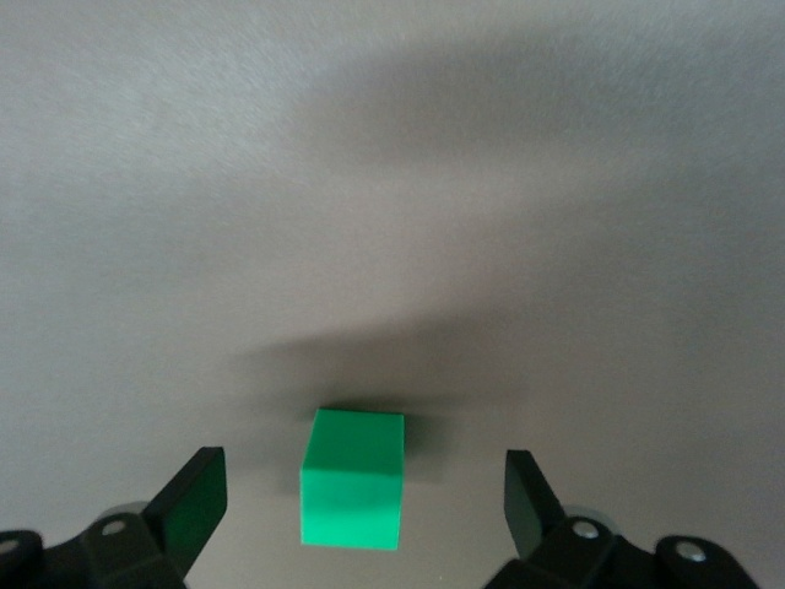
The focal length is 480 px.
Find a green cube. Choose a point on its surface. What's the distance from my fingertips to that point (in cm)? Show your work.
Where the fingertips would meet: at (366, 479), depth: about 16.4 cm
Green cube: at (352, 465), depth: about 15.3 cm
Ahead = object depth - fingertip depth = 15.3 - 16.4 = -1.1 cm
Right of the fingertips: about -0.4 cm
Down from the fingertips: about -0.9 cm
Straight-line distance = sqrt(ahead^2 + right^2 + down^2) = sqrt((-1.1)^2 + (-0.4)^2 + (-0.9)^2) = 1.5 cm
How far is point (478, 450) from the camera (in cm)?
19.0
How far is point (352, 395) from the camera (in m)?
0.184
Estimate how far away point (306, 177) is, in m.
0.156
